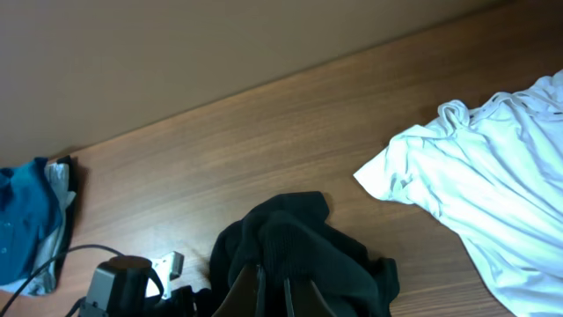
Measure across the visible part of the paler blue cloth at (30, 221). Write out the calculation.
True size ≈ 25.4 cm
Opposite edges: (30, 162), (30, 272)
Size in the image = 272 − 162 = 110 px
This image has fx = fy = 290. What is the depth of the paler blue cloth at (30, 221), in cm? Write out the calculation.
Depth = focal length × true size / size in the image = 290 × 25.4 / 110 = 67.0 cm
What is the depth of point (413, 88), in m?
0.60
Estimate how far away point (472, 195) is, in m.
0.48
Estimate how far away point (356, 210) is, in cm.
53.4
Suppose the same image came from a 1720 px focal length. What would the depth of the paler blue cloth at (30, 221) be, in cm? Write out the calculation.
Depth = focal length × true size / size in the image = 1720 × 25.4 / 110 = 397.2 cm
